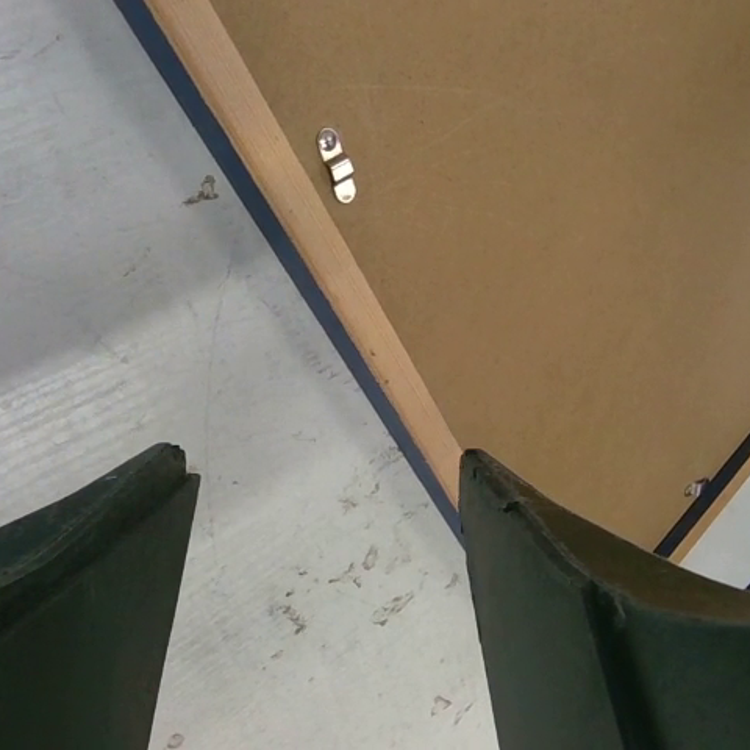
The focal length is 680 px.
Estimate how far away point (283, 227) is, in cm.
19.3
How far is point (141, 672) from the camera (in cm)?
11.3
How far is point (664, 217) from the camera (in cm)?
30.3
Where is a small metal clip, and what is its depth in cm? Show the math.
Position in the image: (327, 139)
Edges: (325, 128), (351, 200)
Apparent size = sqrt((351 - 325)^2 + (200 - 128)^2) = 77 px
True size ≈ 2.2 cm
Distance = focal length * true size / apparent size = 680 * 2.2 / 77 = 19.4 cm
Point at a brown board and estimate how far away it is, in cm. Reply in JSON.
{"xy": [589, 264], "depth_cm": 28.4}
